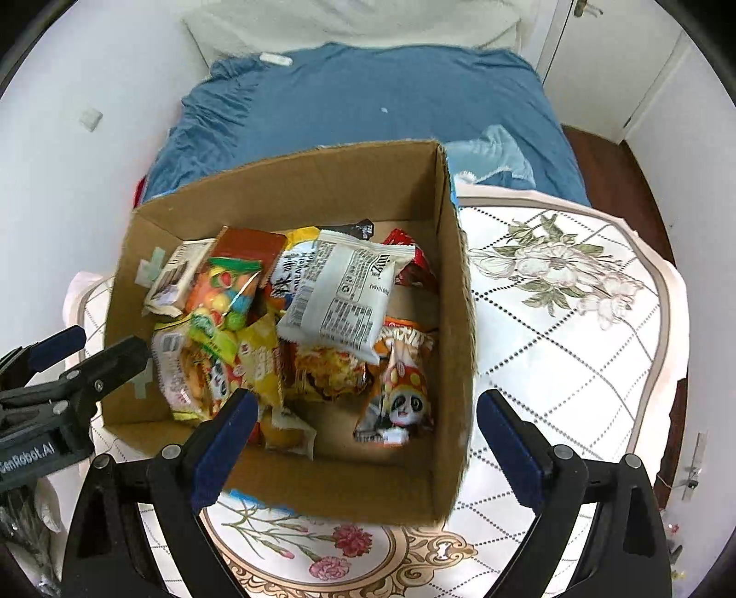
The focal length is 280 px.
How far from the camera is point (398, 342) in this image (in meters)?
0.209

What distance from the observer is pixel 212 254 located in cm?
26.0

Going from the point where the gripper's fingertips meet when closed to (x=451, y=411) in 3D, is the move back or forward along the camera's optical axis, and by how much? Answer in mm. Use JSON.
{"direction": "forward", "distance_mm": 33}

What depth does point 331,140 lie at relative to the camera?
2.341 feet

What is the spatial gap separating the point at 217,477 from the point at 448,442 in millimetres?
137

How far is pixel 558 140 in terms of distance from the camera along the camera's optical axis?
62.1 centimetres

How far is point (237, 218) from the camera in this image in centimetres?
26.1

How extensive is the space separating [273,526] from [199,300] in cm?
24.9

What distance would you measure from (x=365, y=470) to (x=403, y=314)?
13.9 cm

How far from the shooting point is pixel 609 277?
0.630 ft

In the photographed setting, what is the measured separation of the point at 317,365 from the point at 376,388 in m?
0.052

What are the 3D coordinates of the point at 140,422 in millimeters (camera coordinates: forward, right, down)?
(230, -257, 128)

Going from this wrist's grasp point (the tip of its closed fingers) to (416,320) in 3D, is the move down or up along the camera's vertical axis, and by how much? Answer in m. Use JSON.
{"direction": "up", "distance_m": 0.028}

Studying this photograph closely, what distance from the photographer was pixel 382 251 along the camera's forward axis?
20.1cm

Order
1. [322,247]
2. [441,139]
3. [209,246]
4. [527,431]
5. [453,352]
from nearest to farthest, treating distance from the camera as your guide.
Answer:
[527,431] < [453,352] < [322,247] < [209,246] < [441,139]

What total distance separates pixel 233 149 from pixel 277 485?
36.76 inches

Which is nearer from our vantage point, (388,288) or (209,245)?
(388,288)

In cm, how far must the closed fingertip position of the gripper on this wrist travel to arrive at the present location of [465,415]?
5.2

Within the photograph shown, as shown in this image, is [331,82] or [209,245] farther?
[331,82]

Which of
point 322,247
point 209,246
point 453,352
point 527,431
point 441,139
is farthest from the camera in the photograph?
point 441,139

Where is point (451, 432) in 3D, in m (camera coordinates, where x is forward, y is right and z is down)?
(0.159, 0.053, 0.075)

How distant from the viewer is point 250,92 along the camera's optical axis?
0.782m

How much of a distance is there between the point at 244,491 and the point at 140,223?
11.47 inches

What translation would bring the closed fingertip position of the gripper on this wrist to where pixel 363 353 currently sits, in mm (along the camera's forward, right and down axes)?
(57, -2, -9)

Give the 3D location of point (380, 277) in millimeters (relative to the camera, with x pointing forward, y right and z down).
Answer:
(191, 10, -23)

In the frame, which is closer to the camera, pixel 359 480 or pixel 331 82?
pixel 359 480

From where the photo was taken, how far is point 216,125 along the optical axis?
0.746 metres
